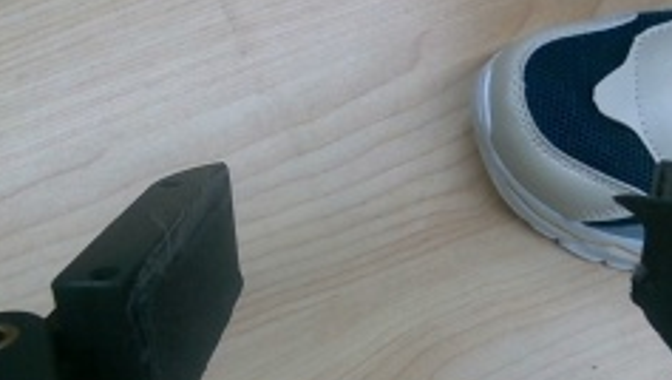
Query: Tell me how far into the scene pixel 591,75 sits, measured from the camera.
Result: Looks like 19.7 cm.
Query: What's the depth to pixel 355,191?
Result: Around 24.1 cm.
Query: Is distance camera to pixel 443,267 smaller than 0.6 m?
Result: Yes.
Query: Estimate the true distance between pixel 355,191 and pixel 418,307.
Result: Best guess: 5.1 cm.
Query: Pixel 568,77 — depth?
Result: Pixel 568,77 sits about 19.8 cm away.
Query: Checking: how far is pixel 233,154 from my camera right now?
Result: The depth is 24.6 cm.
